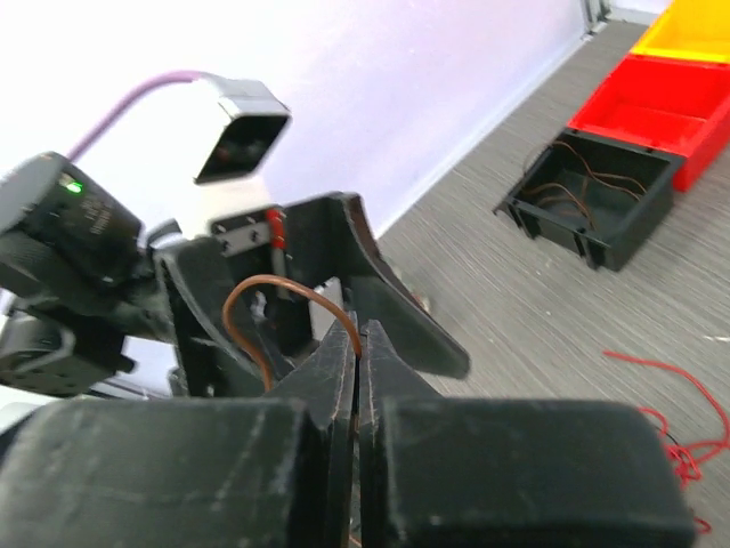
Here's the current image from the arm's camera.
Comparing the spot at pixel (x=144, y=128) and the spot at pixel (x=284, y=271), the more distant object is the spot at pixel (x=144, y=128).
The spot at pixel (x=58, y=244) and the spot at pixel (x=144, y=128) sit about 414 mm from each other.
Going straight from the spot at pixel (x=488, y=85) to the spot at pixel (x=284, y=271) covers 646 mm.
